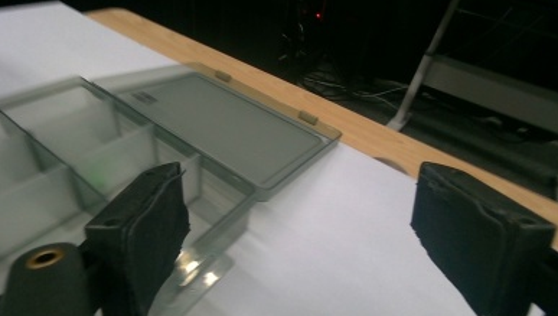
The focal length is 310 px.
the spot at column 335, row 56 distance from viewpoint = 180 centimeters
the spot at column 335, row 62 distance from viewpoint = 181 centimeters
the spot at column 137, row 101 distance from viewpoint = 29 centimeters
